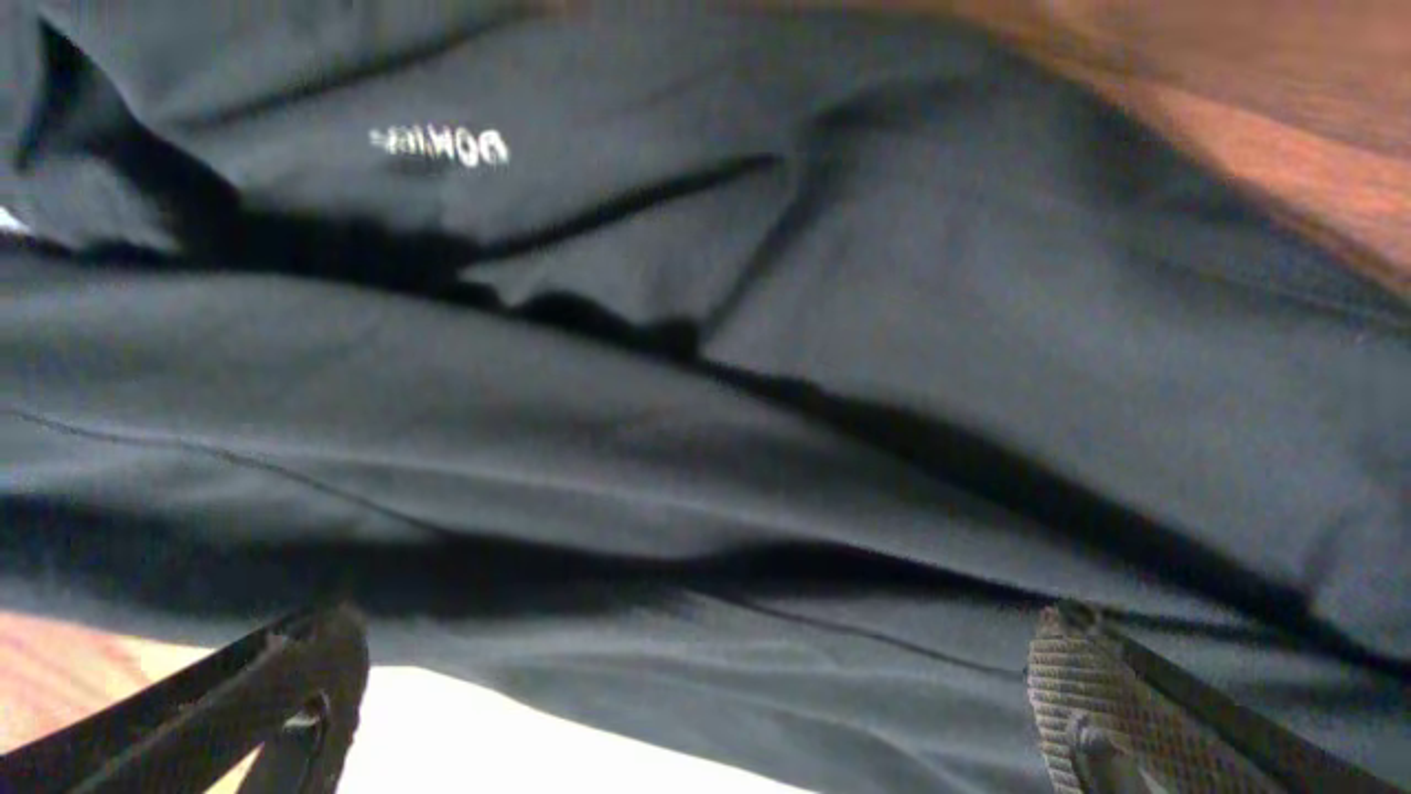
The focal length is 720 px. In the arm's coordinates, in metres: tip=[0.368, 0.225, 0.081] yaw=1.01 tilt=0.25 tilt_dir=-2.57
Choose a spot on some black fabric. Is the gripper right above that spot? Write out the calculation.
Black fabric: pixel (834, 365)
Where the gripper would land: (784, 421)
Error right in the picture ~ 0.011 m
Error up in the picture ~ 0.014 m
Picture right, in the arm's axes = (cos(yaw), sin(yaw)) = (cos(1.01), sin(1.01)) = (0.532, 0.847)
Picture up, in the arm's axes = (-sin(yaw), cos(yaw)) = (-0.847, 0.532)
Move = error right * picture right + error up * picture up = 0.011 * (0.532, 0.847) + 0.014 * (-0.847, 0.532) = (-0.006, 0.017) m
Goal = tip + move = (0.368, 0.225) + (-0.006, 0.017) = (0.362, 0.242) m
Length of the move = sqrt((-0.006)**2 + 0.017**2) = 0.018 m
Lined up (within 0.02 m)? 0.018 < 0.02, so yes
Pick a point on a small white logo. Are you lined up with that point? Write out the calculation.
Small white logo: pixel (433, 142)
Where the gripper would land: (784, 421)
Error right in the picture ~ -0.094 m
Error up in the picture ~ 0.066 m
Picture right, in the arm's axes = (cos(yaw), sin(yaw)) = (cos(1.01), sin(1.01)) = (0.532, 0.847)
Picture up, in the arm's axes = (-sin(yaw), cos(yaw)) = (-0.847, 0.532)
Move = error right * picture right + error up * picture up = -0.094 * (0.532, 0.847) + 0.066 * (-0.847, 0.532) = (-0.106, -0.045) m
Goal = tip + move = (0.368, 0.225) + (-0.106, -0.045) = (0.262, 0.180) m
Length of the move = sqrt((-0.106)**2 + (-0.045)**2) = 0.115 m
Lined up (within 0.02 m)? 0.115 >= 0.02, so no
